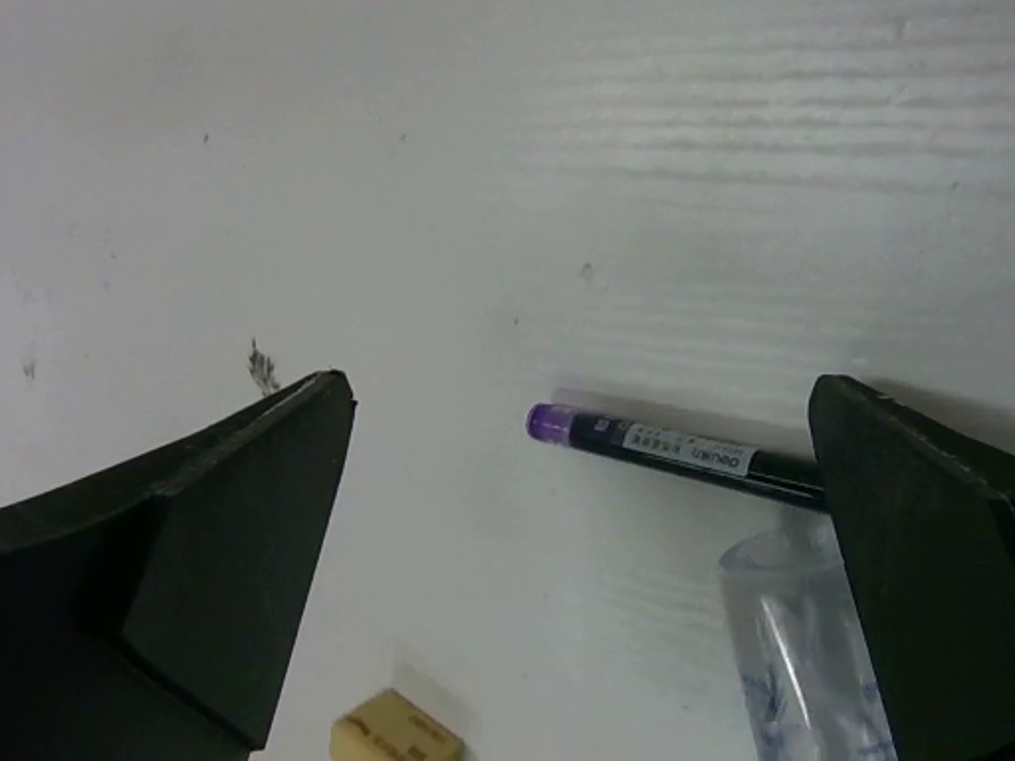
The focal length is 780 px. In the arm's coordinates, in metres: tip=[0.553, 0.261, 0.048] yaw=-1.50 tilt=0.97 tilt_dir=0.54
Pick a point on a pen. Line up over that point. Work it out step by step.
Pen: at (744, 468)
Going straight down, the gripper lands at: (662, 369)
Offset right in the image ≈ 0.022 m
Offset up in the image ≈ -0.018 m
Image right, in the arm's axes = (cos(yaw), sin(yaw)) = (cos(-1.50), sin(-1.50)) = (0.071, -0.997)
Image up, in the arm's axes = (-sin(yaw), cos(yaw)) = (0.997, 0.071)
Move = offset right * image right + offset up * image up = 0.022 * (0.071, -0.997) + (-0.018) * (0.997, 0.071) = (-0.016, -0.023) m
Target = tip + move = (0.553, 0.261) + (-0.016, -0.023) = (0.537, 0.238) m
Distance to move = sqrt((-0.016)^2 + (-0.023)^2) = 0.028 m
Lined up to begin with (within 0.02 m)? 0.028 >= 0.02, so no
